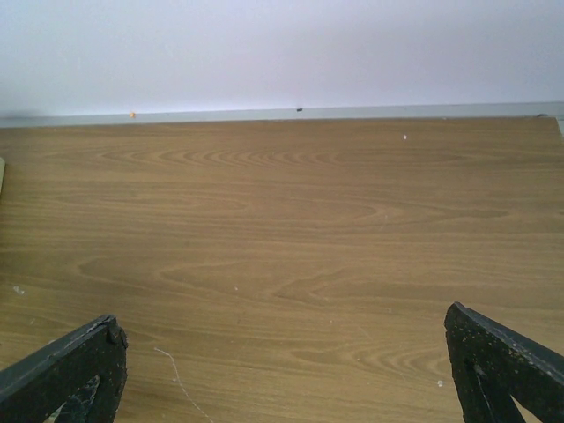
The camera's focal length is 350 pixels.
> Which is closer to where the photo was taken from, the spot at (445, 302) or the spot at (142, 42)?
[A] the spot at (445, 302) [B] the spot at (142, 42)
[A]
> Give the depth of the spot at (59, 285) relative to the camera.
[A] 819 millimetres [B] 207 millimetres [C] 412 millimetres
[C]
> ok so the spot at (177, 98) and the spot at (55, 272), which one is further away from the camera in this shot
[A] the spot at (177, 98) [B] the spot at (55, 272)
[A]
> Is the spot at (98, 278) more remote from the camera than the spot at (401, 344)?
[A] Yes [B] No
[A]
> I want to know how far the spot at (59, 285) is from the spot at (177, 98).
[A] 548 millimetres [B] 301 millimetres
[B]
